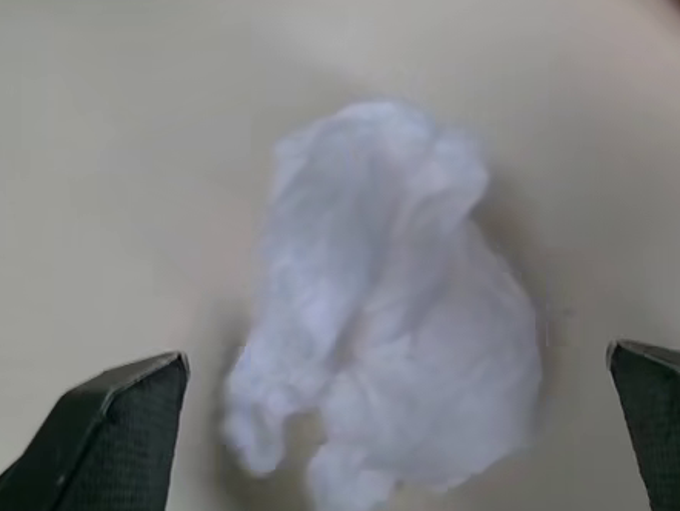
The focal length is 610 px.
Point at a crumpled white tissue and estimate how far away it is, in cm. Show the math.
Location: (388, 360)
Edge pixels: (235, 359), (507, 266)
Span in the image = sqrt((507 - 235)**2 + (359 - 266)**2) = 287 px
Physical span ~ 5.5 cm
Depth = focal length * physical span / span in the image = 610 * 5.5 / 287 = 11.7 cm
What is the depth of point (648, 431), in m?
0.088
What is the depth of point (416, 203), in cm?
11.0
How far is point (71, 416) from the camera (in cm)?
6.9
